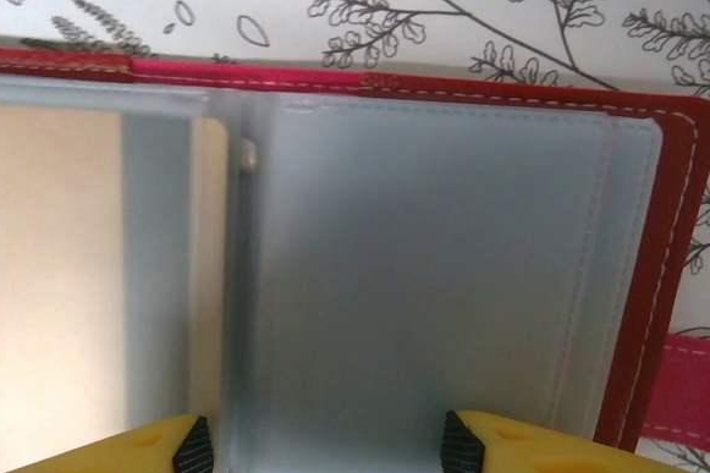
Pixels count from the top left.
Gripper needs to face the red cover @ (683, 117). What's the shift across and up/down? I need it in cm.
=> 6.0 centimeters to the right and 5.9 centimeters up.
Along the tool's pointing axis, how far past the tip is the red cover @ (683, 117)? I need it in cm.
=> 1.2 centimeters.
